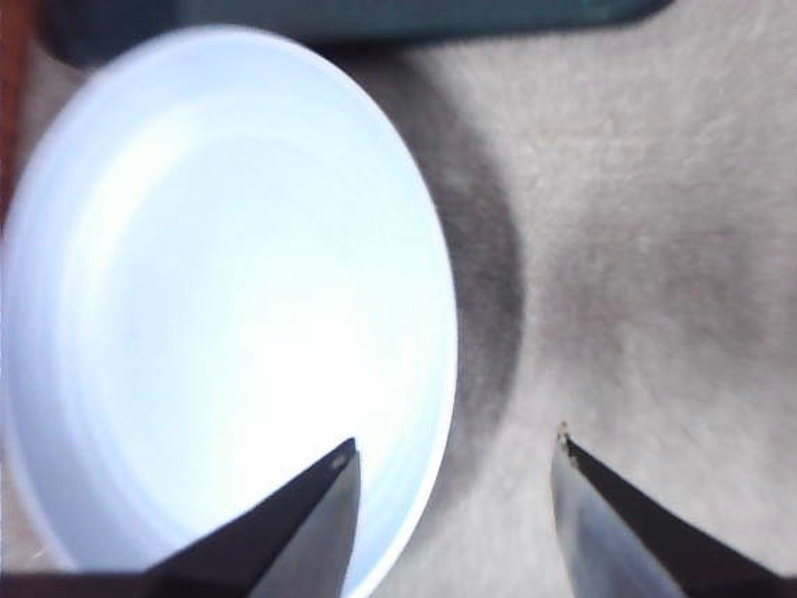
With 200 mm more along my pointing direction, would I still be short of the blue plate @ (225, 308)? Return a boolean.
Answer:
false
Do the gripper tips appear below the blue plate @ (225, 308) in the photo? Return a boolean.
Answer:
true
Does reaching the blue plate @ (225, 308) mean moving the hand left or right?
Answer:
left
